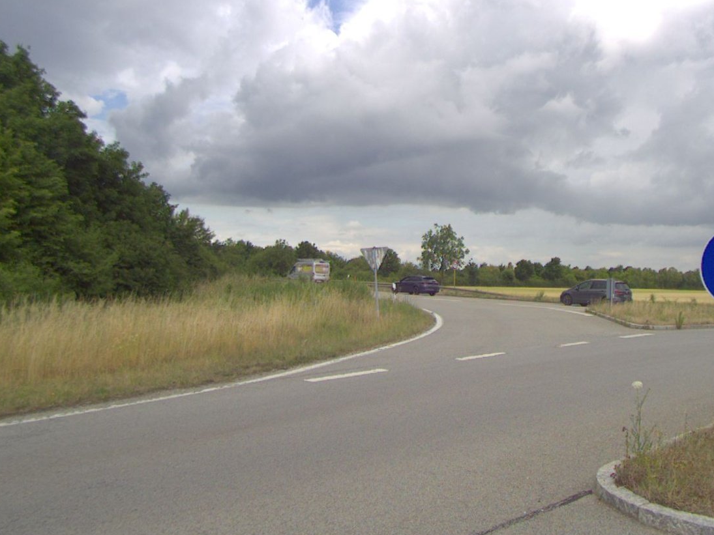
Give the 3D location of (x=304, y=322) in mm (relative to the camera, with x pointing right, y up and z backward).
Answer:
(-1392, -1405, -17186)

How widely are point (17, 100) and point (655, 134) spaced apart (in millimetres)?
25338

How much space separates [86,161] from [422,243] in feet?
133

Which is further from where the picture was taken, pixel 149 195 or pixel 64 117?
pixel 149 195

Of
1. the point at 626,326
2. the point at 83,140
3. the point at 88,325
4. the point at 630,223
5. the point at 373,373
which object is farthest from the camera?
the point at 83,140

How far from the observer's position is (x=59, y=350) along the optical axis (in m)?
10.8

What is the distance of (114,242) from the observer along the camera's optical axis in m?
25.5

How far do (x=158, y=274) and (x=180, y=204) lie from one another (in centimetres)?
1673

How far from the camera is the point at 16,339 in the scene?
448 inches

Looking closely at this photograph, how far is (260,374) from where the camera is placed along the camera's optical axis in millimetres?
9445

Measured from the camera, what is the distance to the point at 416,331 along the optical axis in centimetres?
1586

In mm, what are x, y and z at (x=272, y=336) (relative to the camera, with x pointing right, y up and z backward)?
(-1858, -1477, -14392)

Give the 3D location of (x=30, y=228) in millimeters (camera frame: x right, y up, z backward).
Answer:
(-10977, 1276, -22355)

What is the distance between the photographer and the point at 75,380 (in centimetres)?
943

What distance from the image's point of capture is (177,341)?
1223 cm

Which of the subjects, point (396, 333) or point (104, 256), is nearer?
point (396, 333)

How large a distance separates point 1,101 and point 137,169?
7.22m

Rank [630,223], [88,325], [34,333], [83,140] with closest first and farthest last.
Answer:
1. [630,223]
2. [34,333]
3. [88,325]
4. [83,140]

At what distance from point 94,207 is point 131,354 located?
18139 mm

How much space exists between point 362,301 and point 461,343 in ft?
29.2

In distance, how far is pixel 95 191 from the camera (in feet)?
92.2

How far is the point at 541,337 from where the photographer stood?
1401 centimetres

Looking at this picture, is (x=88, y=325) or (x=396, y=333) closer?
(x=88, y=325)
